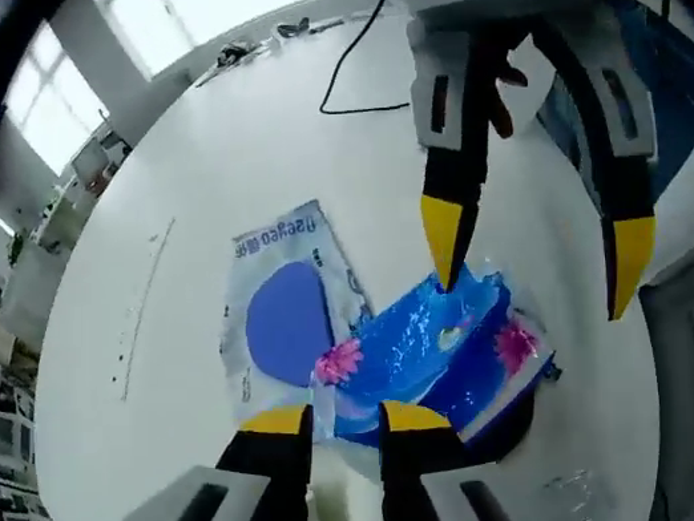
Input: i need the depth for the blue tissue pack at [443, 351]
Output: 151mm
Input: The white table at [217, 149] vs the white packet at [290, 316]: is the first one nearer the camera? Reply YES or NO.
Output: NO
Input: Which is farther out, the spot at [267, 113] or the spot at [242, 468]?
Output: The spot at [267, 113]
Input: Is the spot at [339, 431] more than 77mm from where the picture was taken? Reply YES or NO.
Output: YES
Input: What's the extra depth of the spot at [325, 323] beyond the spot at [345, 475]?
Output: 56mm
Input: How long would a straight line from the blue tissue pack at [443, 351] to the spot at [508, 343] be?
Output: 46mm
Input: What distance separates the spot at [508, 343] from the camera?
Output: 150mm
